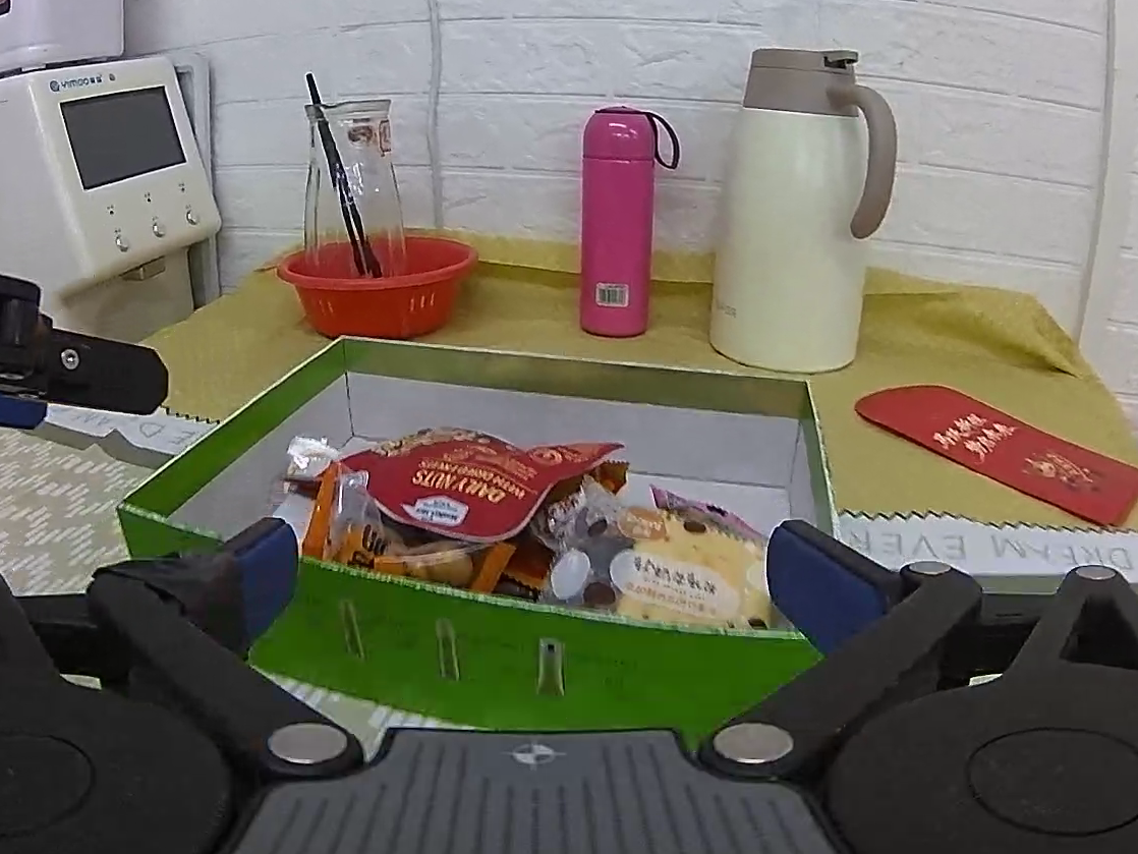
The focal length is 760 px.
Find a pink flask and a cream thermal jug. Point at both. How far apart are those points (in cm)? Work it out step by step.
Pink flask: pixel (618, 221), depth: about 64.4 cm
Cream thermal jug: pixel (799, 216), depth: about 55.8 cm
Offset across the image: about 13.3 cm
Depth offset = 64.4 - 55.8 = 8.6 cm
Total distance = sqrt(offset across the image^2 + depth offset^2) = sqrt(13.3^2 + 8.6^2) = 15.8 cm
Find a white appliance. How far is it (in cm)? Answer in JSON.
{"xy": [76, 175], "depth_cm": 63.2}
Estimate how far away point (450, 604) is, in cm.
23.2
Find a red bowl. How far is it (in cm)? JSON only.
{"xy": [382, 287], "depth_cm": 61.1}
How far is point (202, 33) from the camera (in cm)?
78.2
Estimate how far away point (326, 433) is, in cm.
44.3
